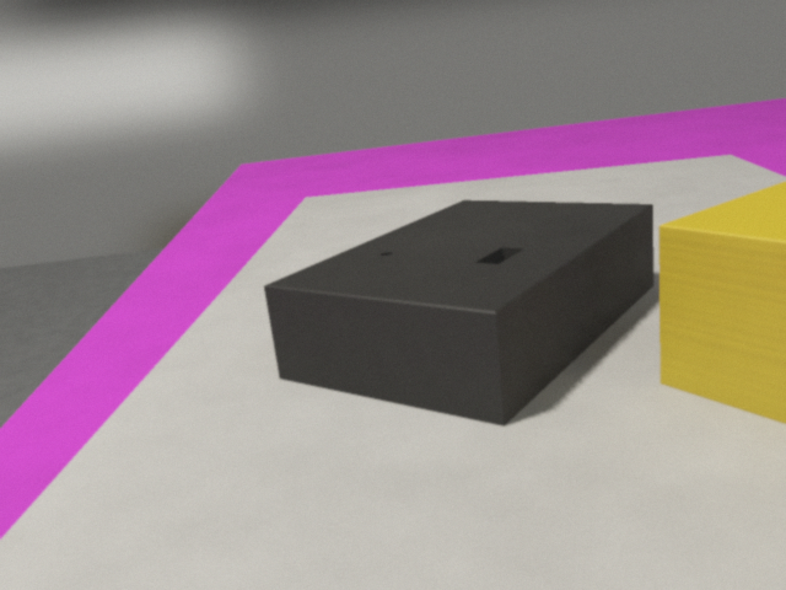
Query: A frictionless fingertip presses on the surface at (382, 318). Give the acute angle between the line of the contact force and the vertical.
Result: approx. 90 degrees
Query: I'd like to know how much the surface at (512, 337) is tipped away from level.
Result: approx. 90 degrees
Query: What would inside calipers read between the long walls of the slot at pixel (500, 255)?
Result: approx. 0.009 m
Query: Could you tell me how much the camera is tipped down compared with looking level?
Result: approx. 18 degrees
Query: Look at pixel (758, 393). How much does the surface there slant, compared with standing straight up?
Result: approx. 0 degrees
